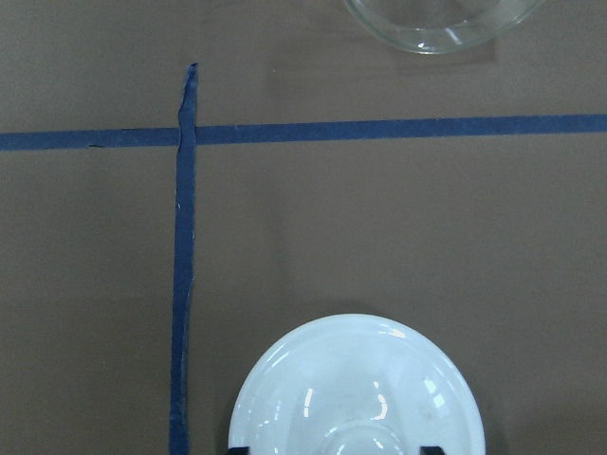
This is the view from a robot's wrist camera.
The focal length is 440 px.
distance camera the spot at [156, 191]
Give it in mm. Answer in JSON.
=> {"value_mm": 223}
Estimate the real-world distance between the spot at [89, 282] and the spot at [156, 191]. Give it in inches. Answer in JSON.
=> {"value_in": 2.2}
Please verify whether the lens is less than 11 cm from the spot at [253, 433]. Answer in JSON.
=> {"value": false}
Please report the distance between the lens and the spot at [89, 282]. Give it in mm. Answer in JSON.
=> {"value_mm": 217}
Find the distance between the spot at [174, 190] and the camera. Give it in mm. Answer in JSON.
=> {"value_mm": 223}
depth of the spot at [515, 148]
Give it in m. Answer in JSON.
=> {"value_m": 0.222}
